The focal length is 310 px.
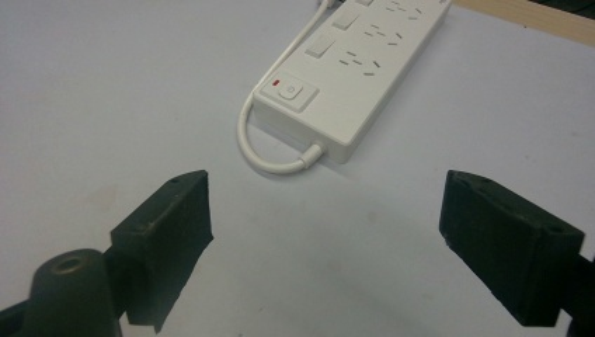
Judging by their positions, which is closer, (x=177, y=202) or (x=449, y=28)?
(x=177, y=202)

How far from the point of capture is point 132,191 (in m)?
0.217

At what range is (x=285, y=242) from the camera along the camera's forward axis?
0.199 meters

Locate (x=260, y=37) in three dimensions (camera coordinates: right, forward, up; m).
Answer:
(-0.036, 0.304, 0.132)

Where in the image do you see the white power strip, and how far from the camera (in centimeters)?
(351, 77), 24.0 centimeters

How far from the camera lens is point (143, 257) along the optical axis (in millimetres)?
66

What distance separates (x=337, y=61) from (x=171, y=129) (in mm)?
146

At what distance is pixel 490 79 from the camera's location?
273mm

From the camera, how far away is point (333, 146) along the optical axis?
0.218 metres

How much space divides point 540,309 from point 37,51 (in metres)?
0.406

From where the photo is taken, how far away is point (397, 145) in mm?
238

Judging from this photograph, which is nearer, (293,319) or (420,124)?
(293,319)

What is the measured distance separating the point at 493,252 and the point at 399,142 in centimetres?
16.9

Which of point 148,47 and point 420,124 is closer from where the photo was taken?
point 420,124

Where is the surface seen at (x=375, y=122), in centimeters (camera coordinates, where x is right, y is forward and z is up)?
(6.5, 24.8, 3.8)

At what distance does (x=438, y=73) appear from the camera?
10.89 inches

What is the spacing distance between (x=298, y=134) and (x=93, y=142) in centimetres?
16.2

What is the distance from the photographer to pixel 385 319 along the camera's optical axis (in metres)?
0.176
